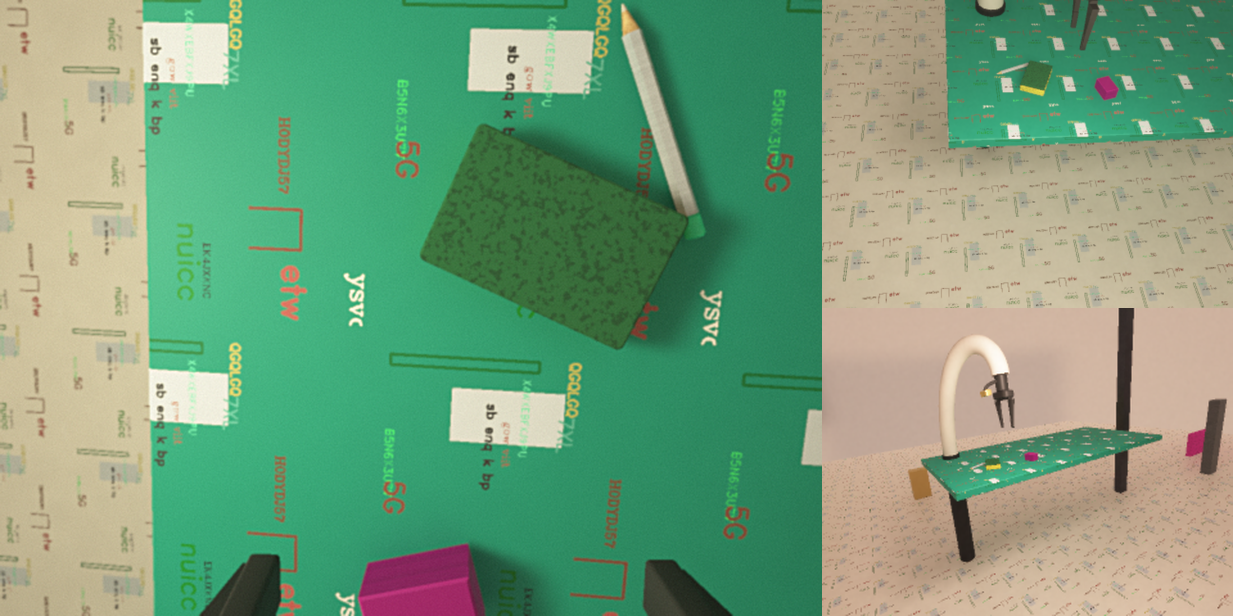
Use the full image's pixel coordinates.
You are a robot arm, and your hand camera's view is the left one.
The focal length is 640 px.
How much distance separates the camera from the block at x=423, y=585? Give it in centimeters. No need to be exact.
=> Around 29 centimeters
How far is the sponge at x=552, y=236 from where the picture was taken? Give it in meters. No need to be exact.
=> Around 0.27 meters
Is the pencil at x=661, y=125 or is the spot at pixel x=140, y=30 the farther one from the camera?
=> The spot at pixel x=140, y=30
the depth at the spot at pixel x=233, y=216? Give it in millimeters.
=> Around 303 millimeters
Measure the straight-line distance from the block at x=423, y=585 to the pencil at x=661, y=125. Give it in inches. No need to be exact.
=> Around 9 inches
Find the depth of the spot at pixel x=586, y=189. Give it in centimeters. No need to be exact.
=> Around 26 centimeters
